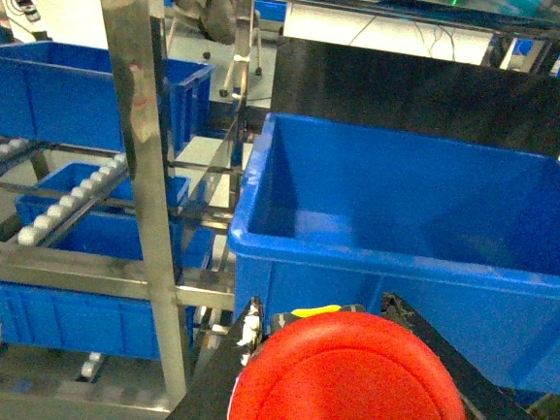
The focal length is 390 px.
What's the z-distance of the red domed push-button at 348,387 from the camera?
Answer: 6.1 centimeters
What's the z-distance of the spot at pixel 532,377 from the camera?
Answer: 38.6 centimeters
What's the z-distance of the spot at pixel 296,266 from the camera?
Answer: 32.4 centimeters
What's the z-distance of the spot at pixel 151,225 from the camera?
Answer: 43.8 centimeters
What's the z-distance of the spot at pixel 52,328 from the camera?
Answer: 79.1 centimeters
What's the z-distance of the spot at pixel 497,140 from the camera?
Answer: 61.6 centimeters
